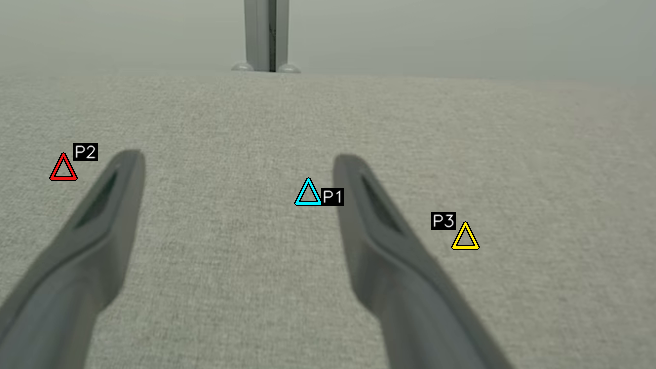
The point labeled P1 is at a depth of 27 cm.
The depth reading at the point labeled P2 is 27 cm.
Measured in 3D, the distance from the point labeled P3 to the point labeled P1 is 8 cm.
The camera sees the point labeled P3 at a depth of 25 cm.
